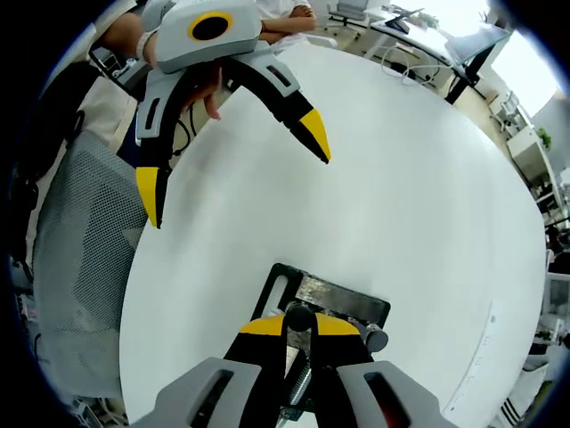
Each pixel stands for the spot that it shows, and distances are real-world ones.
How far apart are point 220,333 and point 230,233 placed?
11.3cm

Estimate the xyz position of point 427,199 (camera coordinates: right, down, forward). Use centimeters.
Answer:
(18.6, -3.8, 21.7)

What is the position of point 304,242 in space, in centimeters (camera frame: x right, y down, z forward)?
(1.0, 1.8, 19.9)

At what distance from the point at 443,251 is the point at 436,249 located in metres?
0.014

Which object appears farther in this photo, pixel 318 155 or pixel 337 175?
pixel 337 175

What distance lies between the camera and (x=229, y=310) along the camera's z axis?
0.179m

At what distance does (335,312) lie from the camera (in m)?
0.141

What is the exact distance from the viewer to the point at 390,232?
204 millimetres

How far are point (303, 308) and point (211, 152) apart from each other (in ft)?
0.721

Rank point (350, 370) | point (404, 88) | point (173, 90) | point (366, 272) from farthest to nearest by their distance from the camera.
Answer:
point (404, 88)
point (366, 272)
point (173, 90)
point (350, 370)

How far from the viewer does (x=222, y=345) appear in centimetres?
16.8

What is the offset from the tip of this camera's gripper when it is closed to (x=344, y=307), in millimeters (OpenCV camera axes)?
(37, 6, 18)

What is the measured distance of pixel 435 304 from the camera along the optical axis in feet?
0.597

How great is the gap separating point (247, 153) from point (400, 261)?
0.756ft

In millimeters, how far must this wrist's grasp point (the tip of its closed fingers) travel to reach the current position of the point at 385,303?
83

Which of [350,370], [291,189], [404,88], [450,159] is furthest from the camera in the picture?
[404,88]

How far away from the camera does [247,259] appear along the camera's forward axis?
193mm

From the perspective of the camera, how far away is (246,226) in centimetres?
20.2

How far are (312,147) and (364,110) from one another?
0.180 metres

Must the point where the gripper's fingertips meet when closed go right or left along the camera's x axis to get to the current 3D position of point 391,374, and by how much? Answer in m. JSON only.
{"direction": "right", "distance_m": 0.030}

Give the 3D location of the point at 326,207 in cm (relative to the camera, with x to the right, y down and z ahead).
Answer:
(3.6, -2.1, 20.9)

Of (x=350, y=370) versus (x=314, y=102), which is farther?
(x=314, y=102)

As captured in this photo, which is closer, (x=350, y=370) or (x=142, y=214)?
(x=350, y=370)

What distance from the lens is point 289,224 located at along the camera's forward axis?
204 millimetres

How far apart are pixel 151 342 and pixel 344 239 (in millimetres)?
284

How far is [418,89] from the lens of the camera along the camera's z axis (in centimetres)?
29.1

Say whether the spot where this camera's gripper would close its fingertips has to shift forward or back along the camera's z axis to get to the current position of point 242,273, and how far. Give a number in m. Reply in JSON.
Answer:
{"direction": "forward", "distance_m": 0.064}
